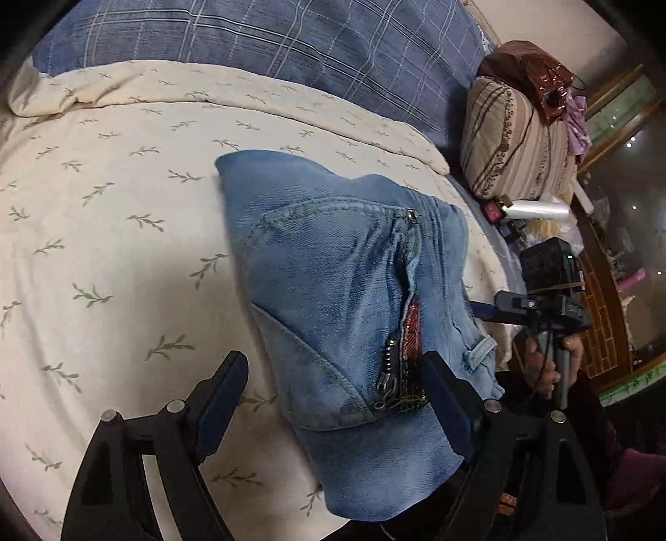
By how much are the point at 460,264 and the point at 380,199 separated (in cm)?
10.7

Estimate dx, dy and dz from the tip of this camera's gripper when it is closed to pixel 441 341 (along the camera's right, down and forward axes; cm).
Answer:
(6.4, -0.3, 0.8)

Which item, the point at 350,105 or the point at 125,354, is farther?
the point at 350,105

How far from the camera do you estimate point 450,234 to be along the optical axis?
19.4 centimetres

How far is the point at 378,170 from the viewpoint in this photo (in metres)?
0.294

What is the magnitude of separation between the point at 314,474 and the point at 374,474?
4.7 centimetres

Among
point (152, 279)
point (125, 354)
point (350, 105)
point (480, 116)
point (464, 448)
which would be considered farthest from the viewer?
point (480, 116)

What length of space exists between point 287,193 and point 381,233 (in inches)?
2.09

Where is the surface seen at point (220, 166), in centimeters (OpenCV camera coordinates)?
(-7.0, -7.6, 13.7)

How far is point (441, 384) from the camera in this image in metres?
0.084

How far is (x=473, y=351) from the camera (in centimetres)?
17.0

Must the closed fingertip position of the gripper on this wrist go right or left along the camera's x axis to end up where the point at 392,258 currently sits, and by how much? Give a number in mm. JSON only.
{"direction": "right", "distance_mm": 31}

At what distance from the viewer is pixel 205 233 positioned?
0.463 ft

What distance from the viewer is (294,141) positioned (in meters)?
0.236

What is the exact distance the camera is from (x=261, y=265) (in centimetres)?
11.4

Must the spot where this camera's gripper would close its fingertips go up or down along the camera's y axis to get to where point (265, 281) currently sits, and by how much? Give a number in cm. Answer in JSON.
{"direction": "up", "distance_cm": 3.7}

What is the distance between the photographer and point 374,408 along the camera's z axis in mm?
105

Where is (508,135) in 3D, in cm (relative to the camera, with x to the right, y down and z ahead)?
(38.4, -32.9, 38.3)

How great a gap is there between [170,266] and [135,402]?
0.249 ft

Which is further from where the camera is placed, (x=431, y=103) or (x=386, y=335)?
(x=431, y=103)

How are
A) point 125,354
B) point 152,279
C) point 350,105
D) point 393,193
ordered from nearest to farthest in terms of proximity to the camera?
point 125,354 < point 152,279 < point 393,193 < point 350,105

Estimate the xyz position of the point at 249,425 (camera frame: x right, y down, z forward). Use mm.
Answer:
(-43, 72, 116)

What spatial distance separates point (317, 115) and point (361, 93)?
0.577 feet

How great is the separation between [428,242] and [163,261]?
0.551 ft

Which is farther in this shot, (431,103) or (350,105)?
(431,103)

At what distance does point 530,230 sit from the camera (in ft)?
1.777

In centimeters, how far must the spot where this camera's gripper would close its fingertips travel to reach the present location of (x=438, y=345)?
6.1
